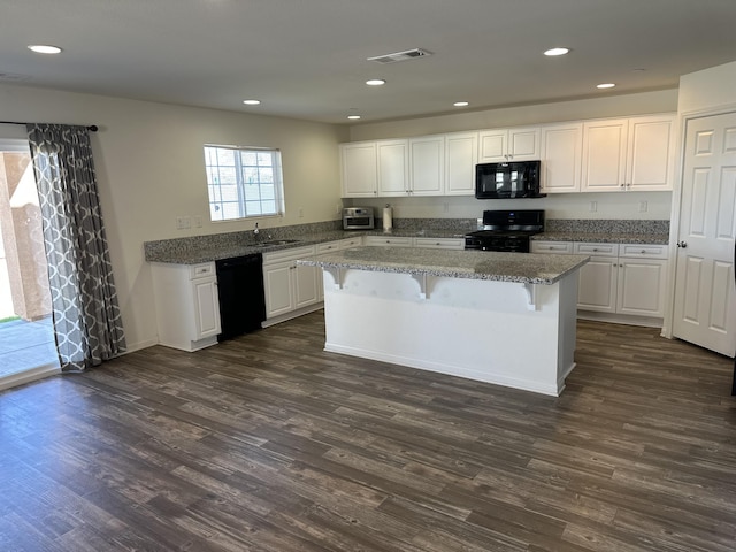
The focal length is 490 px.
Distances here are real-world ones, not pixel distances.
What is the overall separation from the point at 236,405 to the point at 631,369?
3.12 meters

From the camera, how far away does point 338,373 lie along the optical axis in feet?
13.6

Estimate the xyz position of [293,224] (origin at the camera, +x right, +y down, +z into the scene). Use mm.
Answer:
(-995, -687, 6633)

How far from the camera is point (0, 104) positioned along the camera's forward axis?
3.90 metres

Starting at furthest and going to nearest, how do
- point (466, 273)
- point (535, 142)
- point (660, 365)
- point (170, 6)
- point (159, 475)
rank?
1. point (535, 142)
2. point (660, 365)
3. point (466, 273)
4. point (159, 475)
5. point (170, 6)

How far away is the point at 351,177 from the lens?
725cm

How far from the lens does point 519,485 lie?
2514 millimetres

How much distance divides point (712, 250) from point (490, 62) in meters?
2.51

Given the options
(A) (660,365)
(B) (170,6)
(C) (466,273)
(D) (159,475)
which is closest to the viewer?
(B) (170,6)

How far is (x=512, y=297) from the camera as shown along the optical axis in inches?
142

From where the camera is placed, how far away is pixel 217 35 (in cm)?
278

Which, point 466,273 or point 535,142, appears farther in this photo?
point 535,142

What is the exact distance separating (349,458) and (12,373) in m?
3.19

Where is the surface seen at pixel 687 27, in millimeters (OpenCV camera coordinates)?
(1898, -1481, 2939)

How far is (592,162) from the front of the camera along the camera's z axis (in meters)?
5.36

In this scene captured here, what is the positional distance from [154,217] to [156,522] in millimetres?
3415

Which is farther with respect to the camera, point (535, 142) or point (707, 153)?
point (535, 142)

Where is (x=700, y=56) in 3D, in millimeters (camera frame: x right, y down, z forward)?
(2493, -1640, 3701)

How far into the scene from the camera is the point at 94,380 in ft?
13.8

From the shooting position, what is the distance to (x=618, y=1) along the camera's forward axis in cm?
247

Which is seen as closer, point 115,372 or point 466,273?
point 466,273

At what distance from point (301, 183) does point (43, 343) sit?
3554 millimetres

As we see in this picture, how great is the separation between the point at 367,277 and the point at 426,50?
6.20ft
